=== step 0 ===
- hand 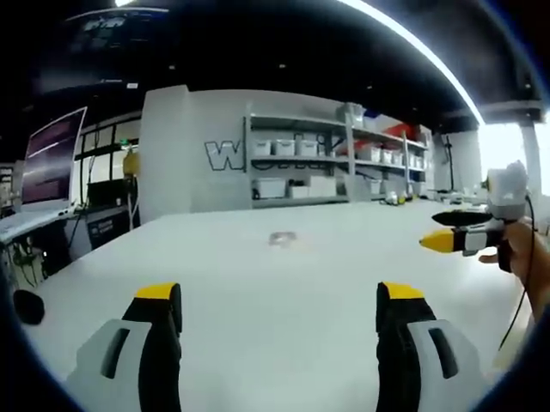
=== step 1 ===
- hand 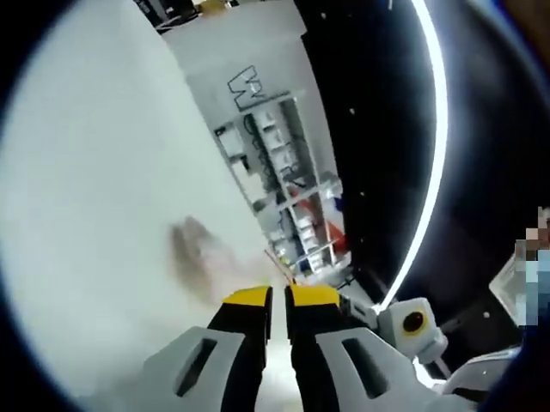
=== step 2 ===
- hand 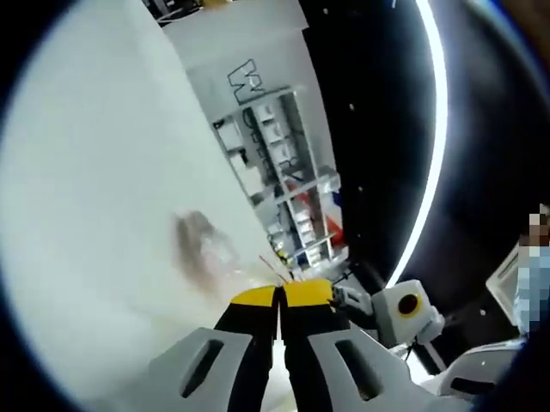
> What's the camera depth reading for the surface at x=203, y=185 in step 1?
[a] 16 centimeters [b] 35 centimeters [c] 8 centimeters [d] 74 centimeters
b
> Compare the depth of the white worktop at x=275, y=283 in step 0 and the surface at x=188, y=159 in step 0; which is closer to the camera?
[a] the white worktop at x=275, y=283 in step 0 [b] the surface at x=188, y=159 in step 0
a
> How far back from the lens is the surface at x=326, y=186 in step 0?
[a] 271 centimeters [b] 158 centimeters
a
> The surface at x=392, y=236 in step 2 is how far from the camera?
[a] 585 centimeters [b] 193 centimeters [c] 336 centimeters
c
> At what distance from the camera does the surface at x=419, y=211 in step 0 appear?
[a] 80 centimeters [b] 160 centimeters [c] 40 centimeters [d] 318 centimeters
a
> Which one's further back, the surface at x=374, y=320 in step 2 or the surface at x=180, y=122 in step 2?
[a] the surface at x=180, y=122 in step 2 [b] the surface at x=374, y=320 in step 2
a
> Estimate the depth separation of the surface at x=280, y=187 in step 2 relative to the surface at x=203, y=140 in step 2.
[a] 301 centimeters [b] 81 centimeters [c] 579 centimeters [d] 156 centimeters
a
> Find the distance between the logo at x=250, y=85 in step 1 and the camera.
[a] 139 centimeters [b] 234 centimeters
b
